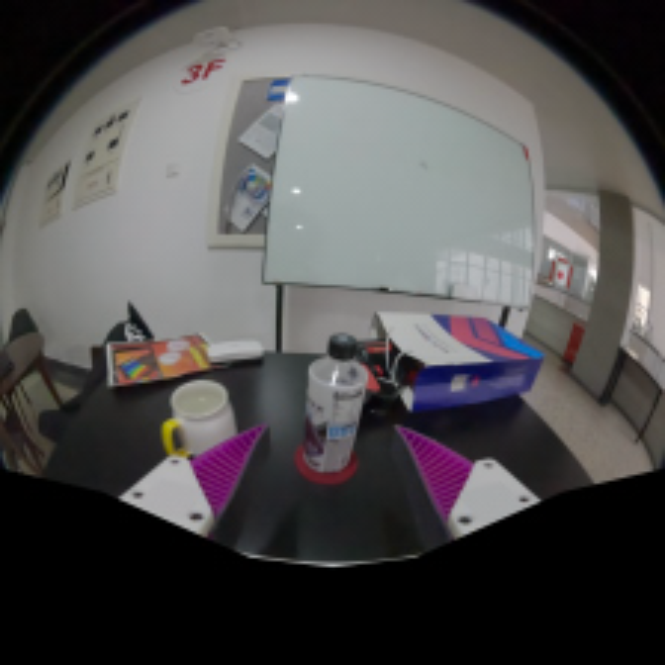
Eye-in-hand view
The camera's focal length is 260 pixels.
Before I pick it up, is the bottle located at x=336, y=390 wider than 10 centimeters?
no
